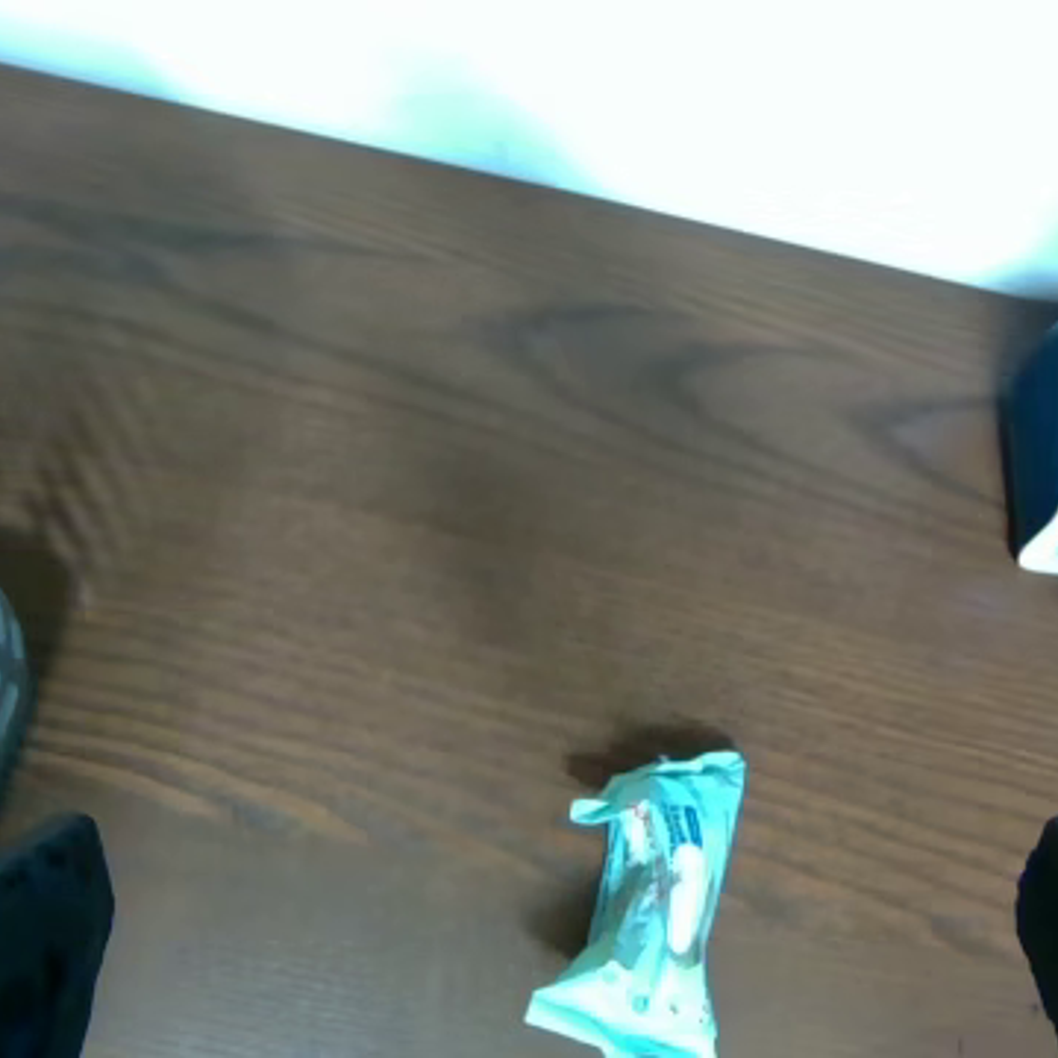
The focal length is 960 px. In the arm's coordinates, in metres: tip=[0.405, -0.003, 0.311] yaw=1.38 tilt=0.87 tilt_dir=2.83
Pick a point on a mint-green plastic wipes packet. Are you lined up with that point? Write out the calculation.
Mint-green plastic wipes packet: pixel (630, 1000)
Where the gripper would land if lowered vertically: (436, 917)
Gap right in the image ≈ 0.071 m
Gap up in the image ≈ -0.028 m
Image right, in the arm's axes = (cos(yaw), sin(yaw)) = (cos(1.38), sin(1.38)) = (0.190, 0.982)
Image up, in the arm's axes = (-sin(yaw), cos(yaw)) = (-0.982, 0.190)
Move = gap right * image right + gap up * image up = 0.071 * (0.190, 0.982) + (-0.028) * (-0.982, 0.190) = (0.041, 0.064) m
New position = tip + move = (0.405, -0.003) + (0.041, 0.064) = (0.446, 0.061) m
Length of the move = sqrt(0.041^2 + 0.064^2) = 0.076 m
Lined up (within 0.02 m)? 0.076 >= 0.02, so no
